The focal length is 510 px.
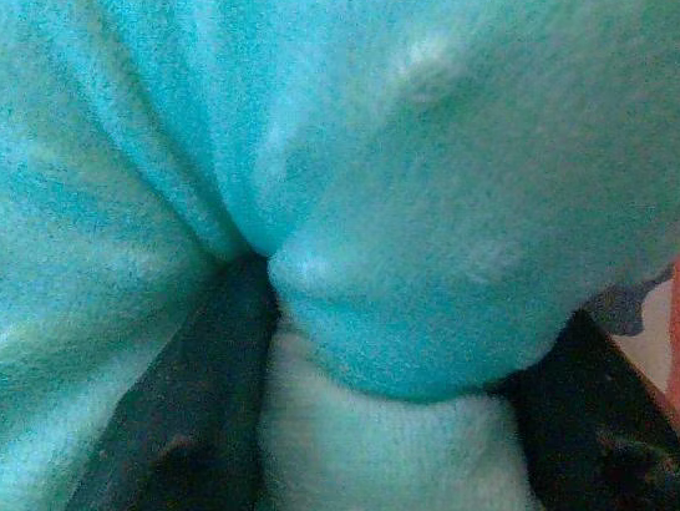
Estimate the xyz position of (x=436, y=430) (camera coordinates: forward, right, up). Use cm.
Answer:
(6.4, 1.2, -2.2)

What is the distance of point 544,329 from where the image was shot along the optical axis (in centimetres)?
6.3

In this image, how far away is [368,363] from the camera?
66 mm

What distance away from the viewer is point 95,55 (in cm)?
6.9

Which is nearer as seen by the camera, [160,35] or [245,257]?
[160,35]

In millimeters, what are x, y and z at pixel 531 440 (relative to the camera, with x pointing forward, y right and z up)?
(68, 26, -25)

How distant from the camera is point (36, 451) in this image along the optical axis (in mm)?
71

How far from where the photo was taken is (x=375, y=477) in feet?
0.206

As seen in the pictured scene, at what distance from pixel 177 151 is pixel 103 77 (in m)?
0.013

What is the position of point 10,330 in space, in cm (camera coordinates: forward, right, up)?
(7.0, -4.5, -1.0)

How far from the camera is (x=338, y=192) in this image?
61 millimetres

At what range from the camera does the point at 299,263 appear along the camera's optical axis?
0.067 metres

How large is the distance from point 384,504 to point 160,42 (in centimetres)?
6.5

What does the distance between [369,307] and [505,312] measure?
0.016 meters

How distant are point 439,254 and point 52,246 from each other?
0.175 feet

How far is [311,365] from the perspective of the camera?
7.0cm

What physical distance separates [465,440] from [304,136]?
43 millimetres

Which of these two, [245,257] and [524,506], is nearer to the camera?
[524,506]

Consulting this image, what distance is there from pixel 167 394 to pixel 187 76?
41 mm

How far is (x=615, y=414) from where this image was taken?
0.197 feet
